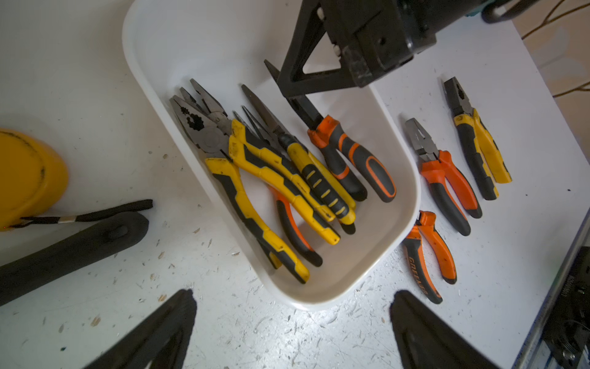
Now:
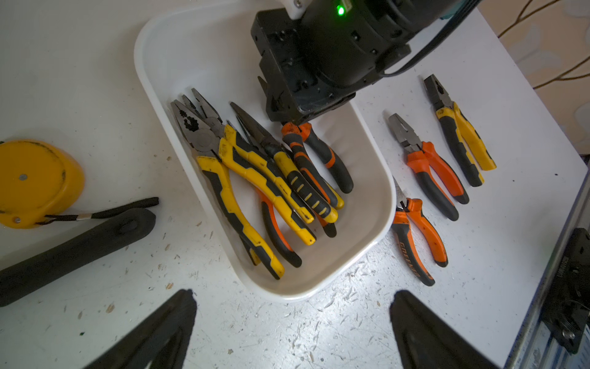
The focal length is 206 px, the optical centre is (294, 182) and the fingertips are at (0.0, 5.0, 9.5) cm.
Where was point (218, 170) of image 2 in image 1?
[231, 172]
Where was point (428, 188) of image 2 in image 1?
[442, 201]
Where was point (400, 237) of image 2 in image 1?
[410, 251]
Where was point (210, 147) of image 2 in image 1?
[218, 147]
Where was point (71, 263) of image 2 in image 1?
[53, 271]
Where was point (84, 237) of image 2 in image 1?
[67, 243]
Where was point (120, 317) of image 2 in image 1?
[106, 331]
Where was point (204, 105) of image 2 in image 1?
[206, 98]
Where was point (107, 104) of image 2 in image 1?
[96, 91]
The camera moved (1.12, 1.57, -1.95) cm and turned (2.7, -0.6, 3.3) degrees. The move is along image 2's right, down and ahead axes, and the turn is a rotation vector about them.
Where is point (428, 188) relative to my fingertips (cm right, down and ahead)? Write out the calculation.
Same point in image 1: (442, 201)
Lens distortion: small
Corrected for the turn = (442, 201) rotated by (-2.7, 0.6, -3.3) degrees = (447, 202)
Shift in x = 447 - 428 = 19 px
Pixels from centre = 447 - 294 = 153 px
Depth = (focal length * move right - pixels from centre * move ahead) / shift = (206 * 1.12 - 153 * (-1.95)) / 19 = (230.72 - (-298.35)) / 19 = 529.07 / 19 = 27.8 cm
Right of the camera = (x - centre x) * depth / focal length = (428 - 294) * 27.8 / 206 = 18.1 cm
Down from the camera = (y - centre y) * depth / focal length = (188 - 182) * 27.8 / 206 = 0.8 cm
From the fingertips = (right, down, depth) - fingertips = (18.1, 0.8, 27.8) - (0.0, 5.0, 9.5) = (18.1, -4.2, 18.3) cm
Between the fingers? no
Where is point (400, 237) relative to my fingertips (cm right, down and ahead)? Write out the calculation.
Same point in image 1: (410, 251)
Lens distortion: small
Corrected for the turn = (410, 251) rotated by (-2.7, 0.6, -3.3) degrees = (419, 255)
Shift in x = 419 - 400 = 19 px
Pixels from centre = 419 - 294 = 125 px
Depth = (focal length * move right - pixels from centre * move ahead) / shift = (206 * 1.12 - 125 * (-1.95)) / 19 = (230.72 - (-243.75)) / 19 = 474.47 / 19 = 25.0 cm
Right of the camera ≈ 12.9 cm
Down from the camera ≈ 6.2 cm
From the fingertips = (right, down, depth) - fingertips = (12.9, 6.2, 25.0) - (0.0, 5.0, 9.5) = (12.9, 1.2, 15.5) cm
Between the fingers? no
